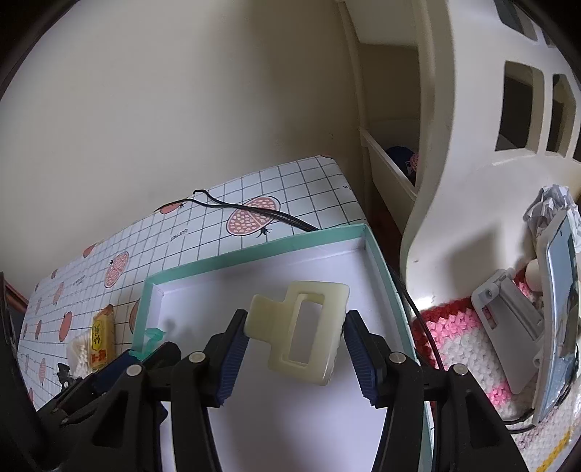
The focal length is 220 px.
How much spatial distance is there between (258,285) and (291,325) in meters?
0.097

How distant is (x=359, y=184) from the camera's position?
1.427 feet

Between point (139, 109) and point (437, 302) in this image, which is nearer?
point (437, 302)

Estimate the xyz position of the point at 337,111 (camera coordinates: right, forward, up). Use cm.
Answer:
(7.4, 31.8, 24.5)

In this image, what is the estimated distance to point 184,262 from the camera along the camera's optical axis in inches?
9.87

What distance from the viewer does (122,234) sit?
34.2 centimetres

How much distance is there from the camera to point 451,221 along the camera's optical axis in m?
0.124

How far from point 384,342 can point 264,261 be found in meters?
0.137

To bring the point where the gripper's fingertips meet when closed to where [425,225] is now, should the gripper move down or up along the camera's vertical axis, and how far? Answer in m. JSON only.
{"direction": "up", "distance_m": 0.055}

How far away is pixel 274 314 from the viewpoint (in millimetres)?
114

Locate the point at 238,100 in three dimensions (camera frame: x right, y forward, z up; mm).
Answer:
(-90, 288, 250)

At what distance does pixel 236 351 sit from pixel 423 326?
0.138 meters

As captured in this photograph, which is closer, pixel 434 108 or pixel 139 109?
pixel 434 108

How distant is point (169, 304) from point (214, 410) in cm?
12.4

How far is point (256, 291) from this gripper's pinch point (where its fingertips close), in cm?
7.6

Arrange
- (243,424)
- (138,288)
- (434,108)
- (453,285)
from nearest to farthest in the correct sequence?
(434,108), (243,424), (453,285), (138,288)

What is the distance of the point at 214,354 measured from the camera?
0.080 meters

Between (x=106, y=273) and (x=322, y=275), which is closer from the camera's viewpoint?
(x=322, y=275)

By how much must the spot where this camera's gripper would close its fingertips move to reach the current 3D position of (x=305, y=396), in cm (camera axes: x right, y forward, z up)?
(0.7, 0.7, -6.4)

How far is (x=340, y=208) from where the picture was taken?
0.241m

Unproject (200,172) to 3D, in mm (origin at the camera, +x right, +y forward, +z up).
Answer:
(-179, 378, 159)

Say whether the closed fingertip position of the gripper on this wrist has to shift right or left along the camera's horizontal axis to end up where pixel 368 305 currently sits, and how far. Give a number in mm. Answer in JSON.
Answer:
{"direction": "right", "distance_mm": 57}

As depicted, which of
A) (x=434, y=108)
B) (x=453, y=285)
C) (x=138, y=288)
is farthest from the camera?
(x=138, y=288)

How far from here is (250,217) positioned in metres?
0.267

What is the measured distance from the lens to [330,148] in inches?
14.71

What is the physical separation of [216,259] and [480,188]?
220 millimetres
